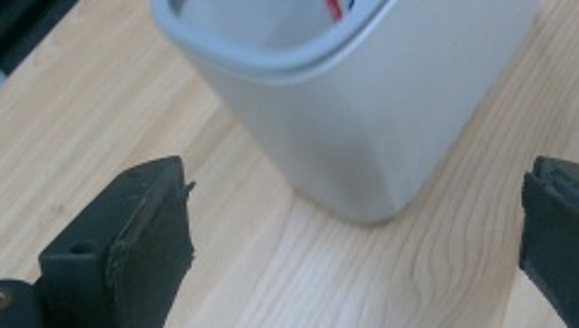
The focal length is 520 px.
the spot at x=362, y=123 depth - 167 mm
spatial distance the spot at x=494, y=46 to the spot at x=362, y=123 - 88 mm
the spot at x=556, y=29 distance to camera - 243 mm
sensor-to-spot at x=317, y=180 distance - 209 mm
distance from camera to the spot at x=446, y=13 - 172 mm
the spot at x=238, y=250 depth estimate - 246 mm
